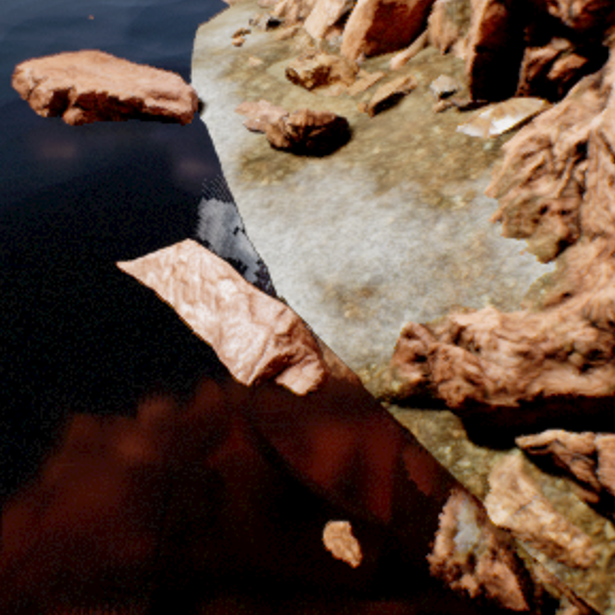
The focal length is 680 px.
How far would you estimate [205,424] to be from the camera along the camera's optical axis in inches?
375

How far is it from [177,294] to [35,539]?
4487 millimetres

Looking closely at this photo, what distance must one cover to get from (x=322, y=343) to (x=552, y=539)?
12.9 feet

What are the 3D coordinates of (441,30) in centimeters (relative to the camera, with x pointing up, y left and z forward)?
(618, -292, 1505)

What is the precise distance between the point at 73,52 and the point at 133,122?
523 cm

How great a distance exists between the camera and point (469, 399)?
9.30 meters

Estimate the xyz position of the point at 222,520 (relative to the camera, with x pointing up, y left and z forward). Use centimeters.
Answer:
(-247, 108, 855)

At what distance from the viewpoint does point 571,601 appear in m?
8.63

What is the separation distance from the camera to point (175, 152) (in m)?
15.0

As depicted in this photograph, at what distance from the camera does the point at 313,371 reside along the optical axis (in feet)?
34.1

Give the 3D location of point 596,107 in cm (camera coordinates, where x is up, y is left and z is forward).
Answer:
(322, -444, 1126)

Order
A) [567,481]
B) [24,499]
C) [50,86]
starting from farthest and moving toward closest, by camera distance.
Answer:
[50,86], [567,481], [24,499]

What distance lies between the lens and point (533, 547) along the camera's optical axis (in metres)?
8.99

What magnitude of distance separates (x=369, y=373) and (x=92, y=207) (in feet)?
20.6

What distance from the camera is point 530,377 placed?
928cm

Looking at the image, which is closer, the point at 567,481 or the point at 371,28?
the point at 567,481

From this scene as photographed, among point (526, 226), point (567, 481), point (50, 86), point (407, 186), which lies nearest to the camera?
point (567, 481)

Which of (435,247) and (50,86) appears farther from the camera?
(50,86)

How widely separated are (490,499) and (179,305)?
5166mm

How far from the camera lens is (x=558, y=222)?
10.5m

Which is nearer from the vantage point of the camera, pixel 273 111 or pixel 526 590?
pixel 526 590

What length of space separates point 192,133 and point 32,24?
9.42 metres

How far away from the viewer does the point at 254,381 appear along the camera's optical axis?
10.2 metres
